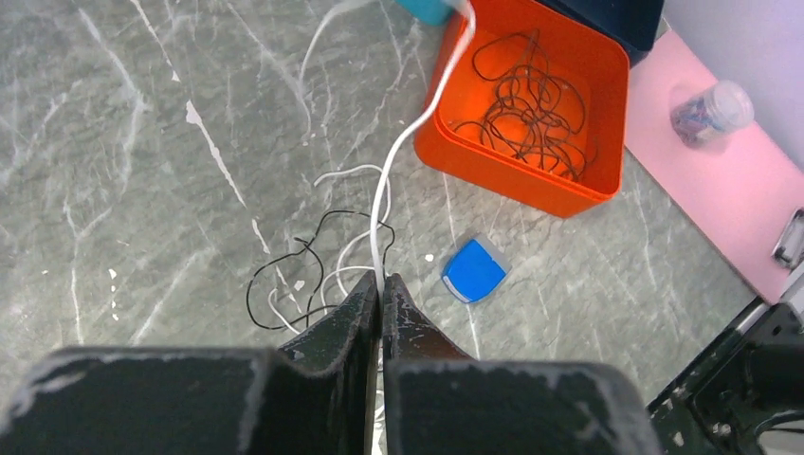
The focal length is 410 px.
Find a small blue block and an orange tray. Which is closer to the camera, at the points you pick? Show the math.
Small blue block: at (478, 267), depth ≈ 34.6 cm
Orange tray: at (587, 56), depth ≈ 44.0 cm
Compare the depths: 34.6 < 44.0
Closer: small blue block
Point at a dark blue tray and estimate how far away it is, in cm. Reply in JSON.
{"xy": [624, 19], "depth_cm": 51.6}
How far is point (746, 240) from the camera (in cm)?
48.0
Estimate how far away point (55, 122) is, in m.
0.300
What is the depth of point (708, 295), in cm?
44.1
